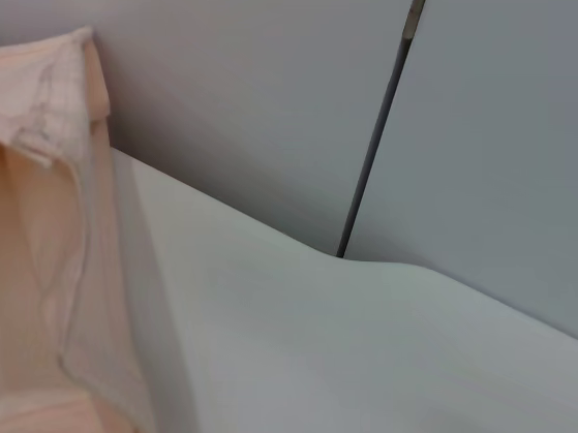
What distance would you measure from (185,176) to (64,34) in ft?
0.35

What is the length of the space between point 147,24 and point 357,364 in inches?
8.36

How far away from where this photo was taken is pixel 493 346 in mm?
308

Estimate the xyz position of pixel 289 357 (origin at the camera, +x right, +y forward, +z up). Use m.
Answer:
(0.000, 0.287, -0.065)

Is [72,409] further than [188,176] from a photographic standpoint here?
No

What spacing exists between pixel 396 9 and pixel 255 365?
165 millimetres

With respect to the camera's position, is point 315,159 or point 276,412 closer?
point 276,412

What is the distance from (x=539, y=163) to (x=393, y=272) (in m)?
0.10

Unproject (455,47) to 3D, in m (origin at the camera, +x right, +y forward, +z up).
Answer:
(0.067, 0.255, 0.069)

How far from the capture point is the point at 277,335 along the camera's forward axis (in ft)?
0.97

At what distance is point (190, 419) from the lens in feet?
0.84

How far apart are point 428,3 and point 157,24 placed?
15.6 cm

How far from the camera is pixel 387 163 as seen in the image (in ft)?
1.02

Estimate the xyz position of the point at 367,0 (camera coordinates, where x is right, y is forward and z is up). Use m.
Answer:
(0.033, 0.265, 0.091)

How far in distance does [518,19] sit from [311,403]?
0.18 meters

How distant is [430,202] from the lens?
0.31 meters

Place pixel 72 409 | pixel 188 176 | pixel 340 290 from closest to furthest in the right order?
pixel 72 409 → pixel 340 290 → pixel 188 176

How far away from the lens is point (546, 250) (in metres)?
0.29

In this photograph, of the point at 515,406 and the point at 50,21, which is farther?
the point at 50,21

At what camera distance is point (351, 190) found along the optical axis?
33.5cm

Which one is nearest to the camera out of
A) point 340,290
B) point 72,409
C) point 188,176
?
point 72,409

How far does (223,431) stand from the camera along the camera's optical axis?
25.6 centimetres

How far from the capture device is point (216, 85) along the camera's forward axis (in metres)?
0.34
